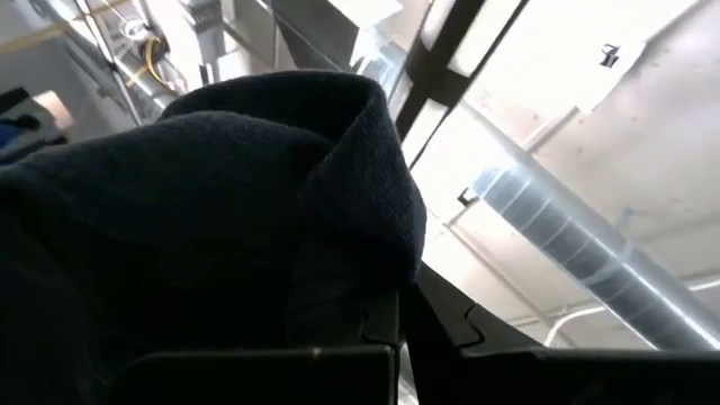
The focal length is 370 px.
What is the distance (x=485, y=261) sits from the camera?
2.952m

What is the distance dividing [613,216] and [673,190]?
1.107 ft

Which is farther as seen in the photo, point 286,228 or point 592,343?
point 592,343

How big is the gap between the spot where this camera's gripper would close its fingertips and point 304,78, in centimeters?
6.8

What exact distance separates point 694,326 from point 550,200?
807 millimetres

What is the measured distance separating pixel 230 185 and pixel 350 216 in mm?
41

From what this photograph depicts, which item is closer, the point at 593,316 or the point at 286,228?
the point at 286,228

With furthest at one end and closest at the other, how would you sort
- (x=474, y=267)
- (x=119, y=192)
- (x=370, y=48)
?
(x=474, y=267)
(x=370, y=48)
(x=119, y=192)

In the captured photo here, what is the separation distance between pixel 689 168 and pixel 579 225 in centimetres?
50.1

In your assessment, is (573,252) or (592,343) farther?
(592,343)

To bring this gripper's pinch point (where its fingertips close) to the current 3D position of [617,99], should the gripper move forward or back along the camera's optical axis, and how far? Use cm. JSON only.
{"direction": "forward", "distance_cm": 149.0}

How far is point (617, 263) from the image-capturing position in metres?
1.659

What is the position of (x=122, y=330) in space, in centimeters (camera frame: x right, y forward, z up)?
(-7.8, 11.7, -4.0)

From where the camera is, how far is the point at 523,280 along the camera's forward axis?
2781mm

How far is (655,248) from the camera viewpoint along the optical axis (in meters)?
1.945

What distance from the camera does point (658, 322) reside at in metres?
1.640

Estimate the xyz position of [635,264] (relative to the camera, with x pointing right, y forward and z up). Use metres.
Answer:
(1.255, 1.663, -0.270)

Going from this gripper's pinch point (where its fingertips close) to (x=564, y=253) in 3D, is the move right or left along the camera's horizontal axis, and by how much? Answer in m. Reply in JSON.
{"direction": "right", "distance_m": 0.966}

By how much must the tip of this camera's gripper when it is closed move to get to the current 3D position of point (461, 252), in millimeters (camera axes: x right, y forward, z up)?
(823, 2959, -370)

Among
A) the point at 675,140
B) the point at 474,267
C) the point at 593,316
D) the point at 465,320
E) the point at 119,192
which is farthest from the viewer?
the point at 474,267

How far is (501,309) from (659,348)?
1553 millimetres

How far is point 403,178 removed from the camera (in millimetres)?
99

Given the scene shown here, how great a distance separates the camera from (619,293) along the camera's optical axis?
5.503 feet

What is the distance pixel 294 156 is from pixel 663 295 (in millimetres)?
2092

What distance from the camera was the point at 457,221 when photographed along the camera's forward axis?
2.847 metres

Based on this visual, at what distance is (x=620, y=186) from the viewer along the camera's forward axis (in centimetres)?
185.6

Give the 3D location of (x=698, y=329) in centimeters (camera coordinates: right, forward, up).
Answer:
(147.6, 159.1, -54.1)
